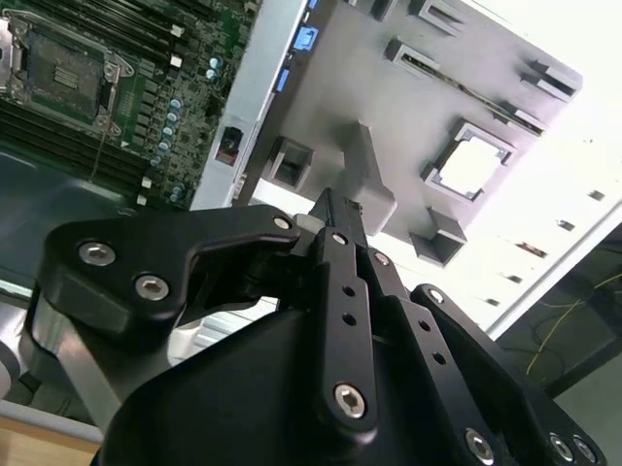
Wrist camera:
1. Which object lies further away from the lens, the point at (550, 52) or the point at (520, 195)?
The point at (520, 195).
2. Which has the lower depth value, the point at (58, 313) or the point at (358, 249)?
The point at (58, 313).
3. For the point at (38, 253) and the point at (488, 319), whose distance to the camera is larger?
The point at (488, 319).
4. What distance separates the point at (218, 323) from the camera, in m?
Approx. 0.474 m.
5. how far the point at (38, 253) from the point at (520, 195)
(in m)
Approx. 0.429 m.
6. How far is the point at (550, 52) located from the point at (488, 319), in m?
Approx. 0.304 m.
